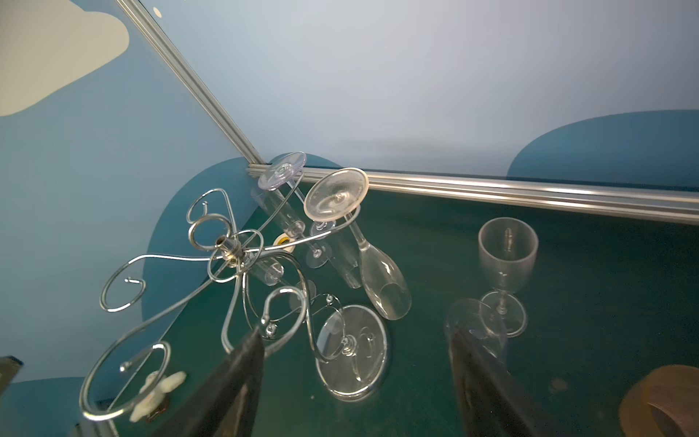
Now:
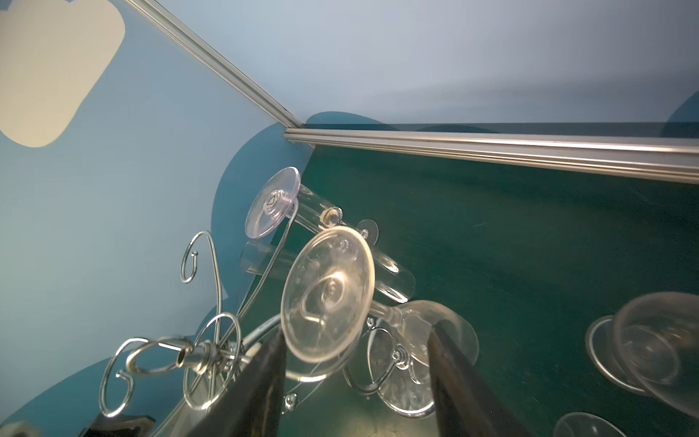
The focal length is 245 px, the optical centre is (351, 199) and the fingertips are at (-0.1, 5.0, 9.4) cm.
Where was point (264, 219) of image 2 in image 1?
[274, 178]
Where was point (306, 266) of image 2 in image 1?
[320, 190]
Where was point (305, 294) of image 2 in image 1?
[319, 202]
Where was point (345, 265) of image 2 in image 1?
[347, 184]
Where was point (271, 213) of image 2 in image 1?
[279, 176]
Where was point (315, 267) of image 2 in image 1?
[326, 189]
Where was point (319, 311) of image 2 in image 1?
[329, 208]
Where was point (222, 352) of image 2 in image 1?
[245, 249]
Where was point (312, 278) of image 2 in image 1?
[325, 195]
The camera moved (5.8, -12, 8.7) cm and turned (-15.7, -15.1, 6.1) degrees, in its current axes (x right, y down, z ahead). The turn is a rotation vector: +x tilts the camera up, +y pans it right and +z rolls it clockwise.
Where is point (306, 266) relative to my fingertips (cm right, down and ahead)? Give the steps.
In image 1: (320, 190)
Lens distortion: small
With the camera's turn undone = (320, 190) rotated by (15.7, 15.1, -6.1) degrees = (381, 120)
Disparity in y = 120 − 266 = -146 px
Pixels from centre = 120 − 199 = -79 px
Depth = (focal length × move down − pixels from centre × move ahead) ÷ disparity = (245 × (-12) − (-79) × 8.7) ÷ (-146) = (-2940 − (-687.3)) ÷ (-146) = -2252.7 ÷ (-146) = 15.4 cm
Right of the camera ≈ -2.8 cm
Down from the camera ≈ 4.0 cm
Offset = (right, down, depth) − fingertips = (-2.8, 4.0, 15.4) − (-0.1, 5.0, 9.4) = (-2.7, -1.0, 6.0) cm
Between the fingers? no
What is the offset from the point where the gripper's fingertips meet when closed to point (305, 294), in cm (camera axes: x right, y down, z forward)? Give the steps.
In image 1: (319, 202)
Lens distortion: small
With the camera's turn undone = (319, 202) rotated by (15.7, 15.1, -6.1) degrees = (381, 133)
Disparity in y = 133 − 294 = -161 px
Pixels from centre = 133 − 199 = -66 px
Depth = (focal length × move down − pixels from centre × move ahead) ÷ disparity = (245 × (-12) − (-66) × 8.7) ÷ (-161) = (-2940 − (-574.2)) ÷ (-161) = -2365.8 ÷ (-161) = 14.7 cm
Right of the camera ≈ -2.8 cm
Down from the camera ≈ 5.3 cm
Offset = (right, down, depth) − fingertips = (-2.8, 5.3, 14.7) − (-0.1, 5.0, 9.4) = (-2.7, 0.3, 5.3) cm
Between the fingers? no
